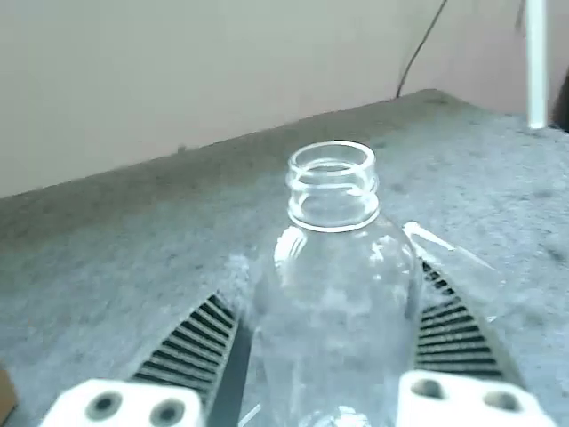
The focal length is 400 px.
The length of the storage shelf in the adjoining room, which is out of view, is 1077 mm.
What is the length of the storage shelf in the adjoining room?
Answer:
The storage shelf in the adjoining room is 1077 mm long.
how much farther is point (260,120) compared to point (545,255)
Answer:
About 0.209 meters
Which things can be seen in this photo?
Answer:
A clear bottle without a cap, two ribbed gripper fingers with white mounts, a thin dark cable and a white rod-like object are visible.
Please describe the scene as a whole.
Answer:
A clear, uncapped bottle stands between the two dark, ribbed fingers of a gripper. Behind it is a mottled grey surface that meets a pale wall, with a thin dark cable near the wall. Part of a white, rod-like object appears at the upper right.
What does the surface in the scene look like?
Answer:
The surface is grey and mottled, and it extends back to a pale wall.
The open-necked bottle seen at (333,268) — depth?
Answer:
About 0.110 meters
